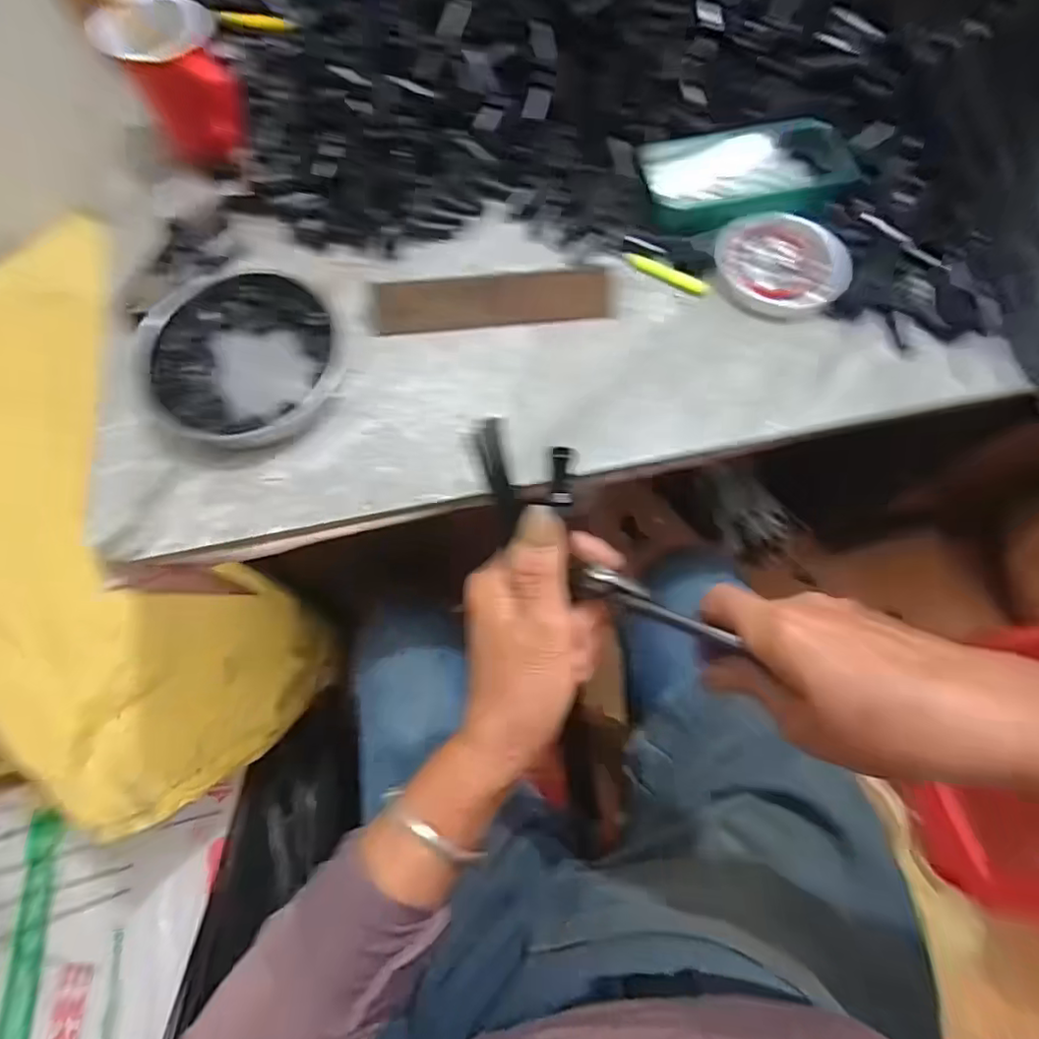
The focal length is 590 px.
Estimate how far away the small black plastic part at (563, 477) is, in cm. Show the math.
Edges: (562, 446), (561, 509)
Real size ≈ 3.0 cm
Size in the image = √((562 − 561)² + (509 − 446)²) = 63 px
Distance from the camera = focal length × real size ÷ size in the image = 590 × 3.0 ÷ 63 = 28.1 cm
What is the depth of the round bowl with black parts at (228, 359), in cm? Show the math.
Edges: (139, 359), (340, 359)
Real size ≈ 14.4 cm
Size in the image = 340 − 139 = 201 px
Distance from the camera = focal length × real size ÷ size in the image = 590 × 14.4 ÷ 201 = 42.3 cm
